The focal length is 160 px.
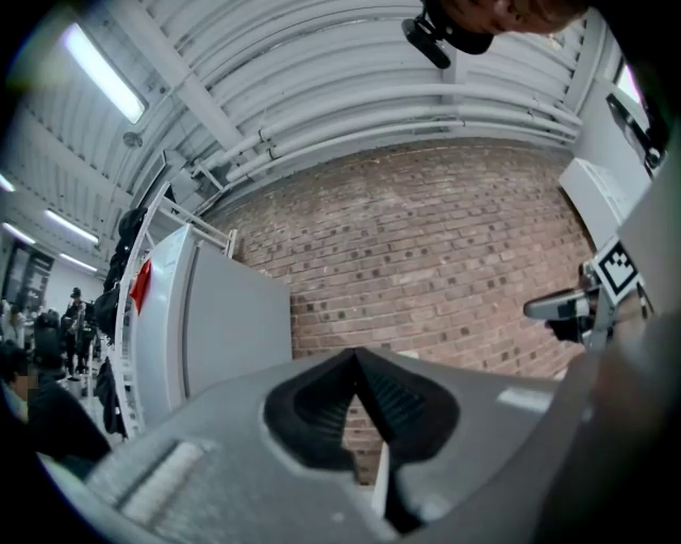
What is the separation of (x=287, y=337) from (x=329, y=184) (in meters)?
1.010

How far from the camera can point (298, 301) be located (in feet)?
2.734

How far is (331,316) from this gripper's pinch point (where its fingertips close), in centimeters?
68.2

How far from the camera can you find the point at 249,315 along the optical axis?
1.632 ft

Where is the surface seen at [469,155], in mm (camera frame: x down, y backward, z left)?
(-857, -864, -922)

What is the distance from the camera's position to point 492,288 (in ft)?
1.992

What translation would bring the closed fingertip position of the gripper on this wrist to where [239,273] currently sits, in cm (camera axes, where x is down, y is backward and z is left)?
(-4.2, -38.4, 37.2)

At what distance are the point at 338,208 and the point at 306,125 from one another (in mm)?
701

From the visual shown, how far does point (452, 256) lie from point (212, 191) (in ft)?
6.671

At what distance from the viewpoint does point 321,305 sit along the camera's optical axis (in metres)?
0.794

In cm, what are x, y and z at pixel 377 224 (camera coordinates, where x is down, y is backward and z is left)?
(-25.2, -86.0, -17.3)

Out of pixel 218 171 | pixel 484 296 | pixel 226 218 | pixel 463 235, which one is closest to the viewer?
pixel 484 296

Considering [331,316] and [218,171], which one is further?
[218,171]

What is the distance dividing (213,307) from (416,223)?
3.076ft

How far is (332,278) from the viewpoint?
826 millimetres

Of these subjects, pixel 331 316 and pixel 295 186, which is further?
pixel 295 186

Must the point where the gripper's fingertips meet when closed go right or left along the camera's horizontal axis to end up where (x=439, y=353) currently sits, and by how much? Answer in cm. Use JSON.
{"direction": "right", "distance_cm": 39.8}

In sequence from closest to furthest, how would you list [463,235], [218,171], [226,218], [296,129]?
[463,235], [296,129], [218,171], [226,218]

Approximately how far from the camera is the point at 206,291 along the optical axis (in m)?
0.355

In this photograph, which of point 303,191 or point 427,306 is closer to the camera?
point 427,306

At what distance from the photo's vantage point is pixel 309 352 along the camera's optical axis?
0.733 meters

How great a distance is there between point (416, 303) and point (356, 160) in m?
1.086

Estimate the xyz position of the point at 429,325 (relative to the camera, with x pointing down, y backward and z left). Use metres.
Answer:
(0.246, -0.641, -0.367)

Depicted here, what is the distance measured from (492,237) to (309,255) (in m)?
1.022

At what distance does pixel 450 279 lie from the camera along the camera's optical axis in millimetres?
676

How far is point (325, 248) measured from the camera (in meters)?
0.895

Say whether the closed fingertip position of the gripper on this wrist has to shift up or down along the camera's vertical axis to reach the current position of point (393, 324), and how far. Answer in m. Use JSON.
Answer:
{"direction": "down", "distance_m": 0.192}
